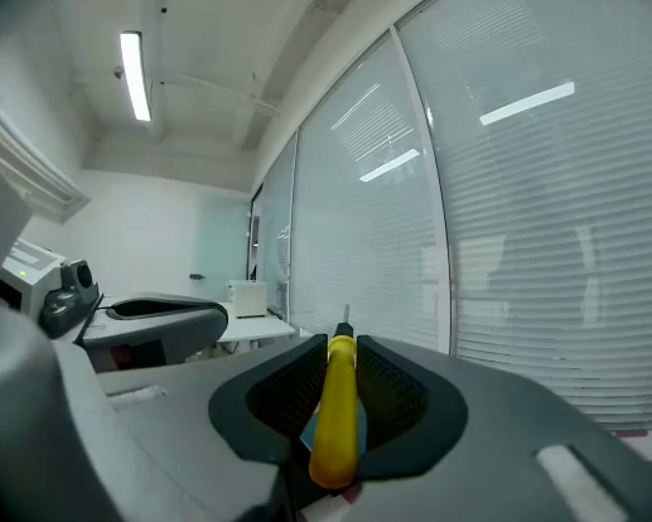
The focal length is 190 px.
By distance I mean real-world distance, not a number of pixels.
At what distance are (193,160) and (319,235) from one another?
306.3 cm

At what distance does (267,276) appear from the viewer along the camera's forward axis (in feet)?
5.789

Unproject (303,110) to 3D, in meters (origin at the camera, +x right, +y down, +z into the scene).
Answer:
(-0.222, -1.260, 1.338)

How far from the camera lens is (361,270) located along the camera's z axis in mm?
717

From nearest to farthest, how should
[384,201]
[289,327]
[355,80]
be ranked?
[384,201]
[355,80]
[289,327]

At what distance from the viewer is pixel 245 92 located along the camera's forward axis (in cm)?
182.4

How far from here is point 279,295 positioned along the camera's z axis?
4.834 feet

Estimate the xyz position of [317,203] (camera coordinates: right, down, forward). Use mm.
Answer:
(-52, -317, 1028)

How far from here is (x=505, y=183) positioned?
30.1 cm

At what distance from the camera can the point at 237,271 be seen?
2904 millimetres

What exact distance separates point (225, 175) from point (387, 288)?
10.849 ft

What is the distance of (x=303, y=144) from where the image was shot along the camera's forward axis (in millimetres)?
1278

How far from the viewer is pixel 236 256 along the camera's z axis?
2.895 metres

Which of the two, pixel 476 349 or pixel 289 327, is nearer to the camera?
pixel 476 349

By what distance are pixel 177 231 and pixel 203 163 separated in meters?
1.190

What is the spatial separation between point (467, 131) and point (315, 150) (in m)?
0.922

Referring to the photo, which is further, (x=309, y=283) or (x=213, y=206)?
(x=213, y=206)

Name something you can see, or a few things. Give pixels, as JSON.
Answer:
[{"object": "yellow handle", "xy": [338, 411]}]
